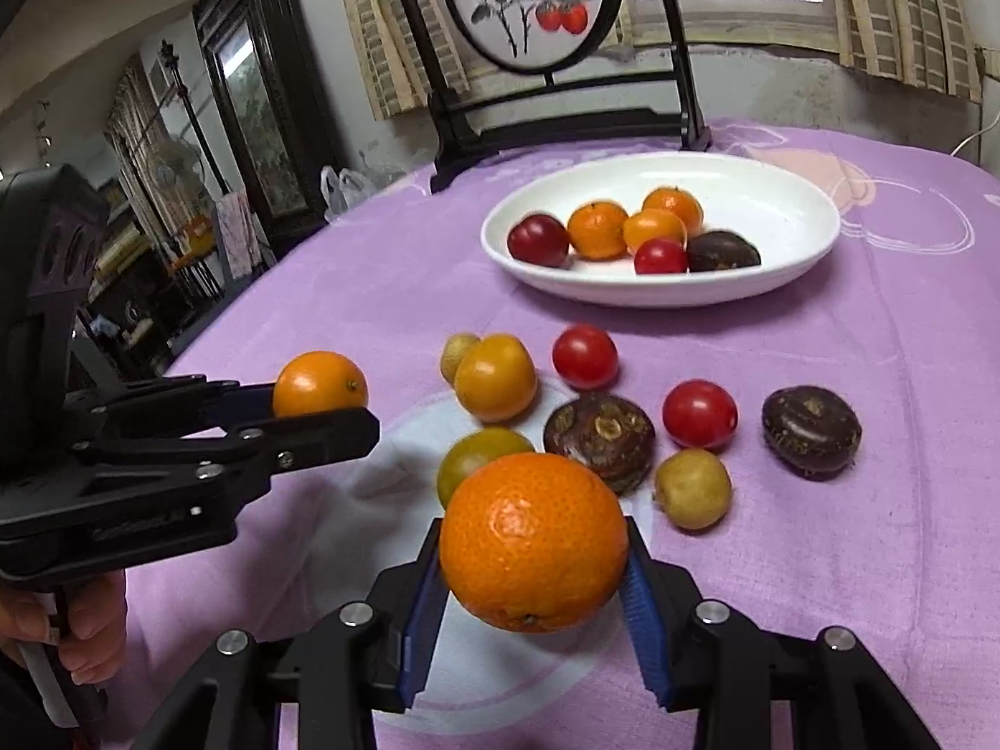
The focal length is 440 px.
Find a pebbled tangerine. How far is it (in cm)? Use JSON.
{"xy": [532, 540], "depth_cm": 8.6}
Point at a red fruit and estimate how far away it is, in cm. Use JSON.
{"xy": [699, 413], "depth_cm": 15.5}
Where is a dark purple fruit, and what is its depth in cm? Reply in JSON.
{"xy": [811, 426], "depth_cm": 14.0}
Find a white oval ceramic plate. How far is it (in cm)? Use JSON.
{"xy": [771, 206], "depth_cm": 28.3}
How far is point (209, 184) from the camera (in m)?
1.545
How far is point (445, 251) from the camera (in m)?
0.360
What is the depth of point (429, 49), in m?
0.438
